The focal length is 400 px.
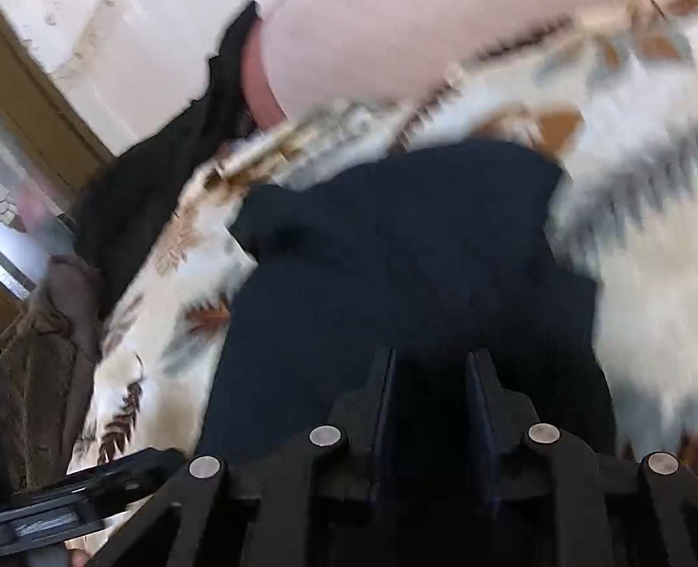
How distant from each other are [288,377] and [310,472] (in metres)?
0.099

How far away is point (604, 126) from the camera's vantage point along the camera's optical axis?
0.233 meters

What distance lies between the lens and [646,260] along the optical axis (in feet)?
0.545

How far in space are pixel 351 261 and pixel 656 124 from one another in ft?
0.762

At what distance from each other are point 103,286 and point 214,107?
350 millimetres

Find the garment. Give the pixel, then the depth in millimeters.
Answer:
(411, 258), 161 millimeters

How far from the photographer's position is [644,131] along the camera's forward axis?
0.205 m

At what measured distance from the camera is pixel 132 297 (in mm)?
469

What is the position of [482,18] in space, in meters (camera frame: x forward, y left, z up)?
(0.404, -0.156, 0.335)

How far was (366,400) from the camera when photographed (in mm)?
96

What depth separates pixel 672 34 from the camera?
8.73 inches

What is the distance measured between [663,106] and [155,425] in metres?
0.474

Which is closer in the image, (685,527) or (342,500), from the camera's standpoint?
(685,527)

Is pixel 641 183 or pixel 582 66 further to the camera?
pixel 582 66

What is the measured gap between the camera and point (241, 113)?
61.8 cm

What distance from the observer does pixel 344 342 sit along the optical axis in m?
0.161

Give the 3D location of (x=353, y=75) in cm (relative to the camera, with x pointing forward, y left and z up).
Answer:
(50.0, 0.2, 28.5)

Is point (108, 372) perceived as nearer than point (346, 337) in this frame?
No
